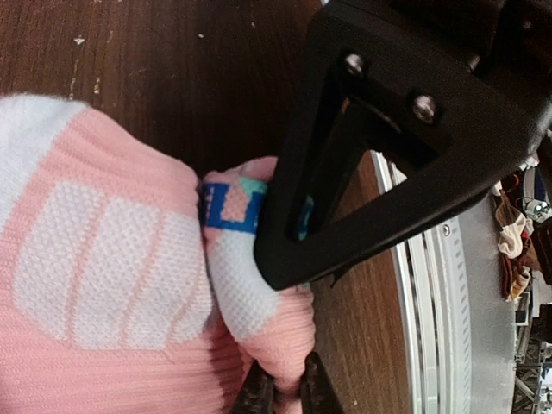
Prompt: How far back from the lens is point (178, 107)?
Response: 97 millimeters

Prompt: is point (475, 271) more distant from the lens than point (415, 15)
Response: Yes

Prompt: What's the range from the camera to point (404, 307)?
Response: 169 millimeters

